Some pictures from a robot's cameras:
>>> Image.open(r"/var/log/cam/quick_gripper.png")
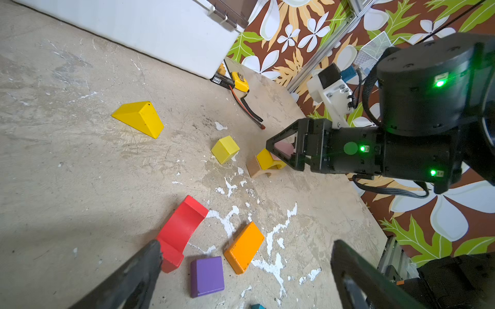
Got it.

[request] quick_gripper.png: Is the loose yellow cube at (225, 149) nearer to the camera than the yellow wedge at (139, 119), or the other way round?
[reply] The yellow wedge
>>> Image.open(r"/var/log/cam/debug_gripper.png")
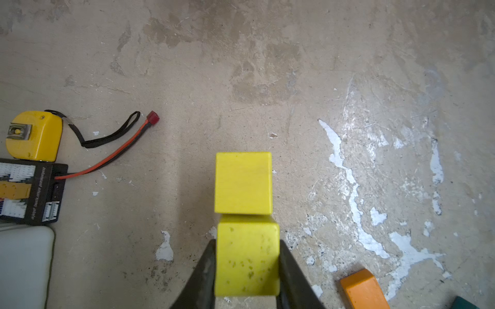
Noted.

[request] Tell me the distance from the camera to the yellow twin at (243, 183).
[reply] ~3.5 in
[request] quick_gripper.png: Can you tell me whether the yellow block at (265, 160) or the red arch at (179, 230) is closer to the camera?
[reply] The red arch
